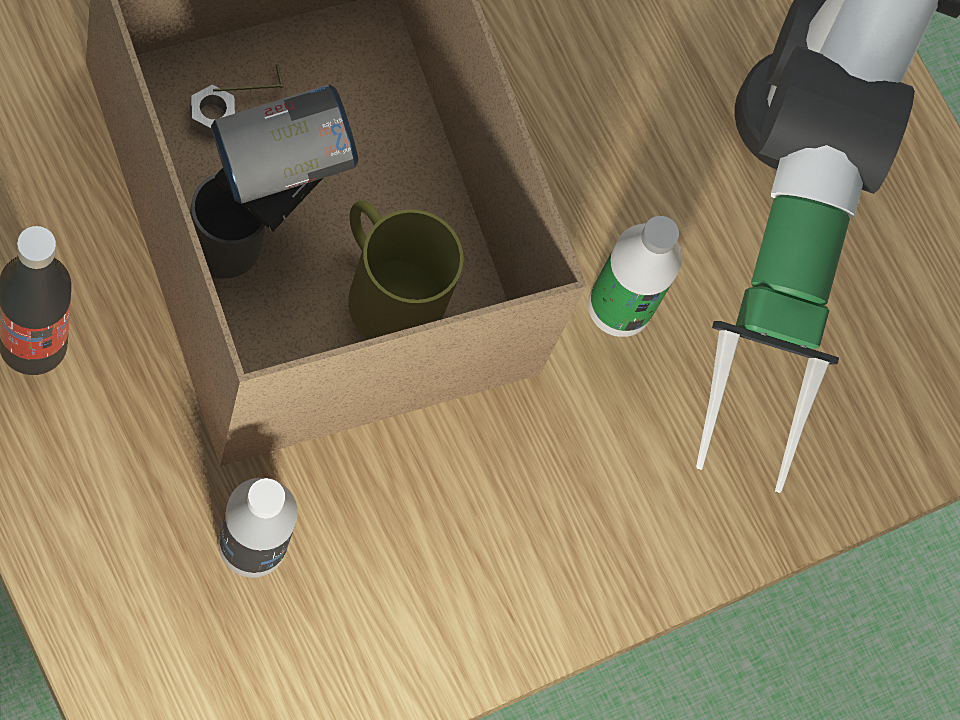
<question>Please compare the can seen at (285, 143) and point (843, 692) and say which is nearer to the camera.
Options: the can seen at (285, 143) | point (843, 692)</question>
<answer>the can seen at (285, 143)</answer>
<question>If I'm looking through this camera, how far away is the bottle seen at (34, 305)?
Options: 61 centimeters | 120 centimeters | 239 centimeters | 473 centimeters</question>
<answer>239 centimeters</answer>
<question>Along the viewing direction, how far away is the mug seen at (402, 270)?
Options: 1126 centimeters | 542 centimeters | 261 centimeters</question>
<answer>261 centimeters</answer>
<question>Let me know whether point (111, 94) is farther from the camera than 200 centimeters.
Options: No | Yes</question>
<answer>Yes</answer>
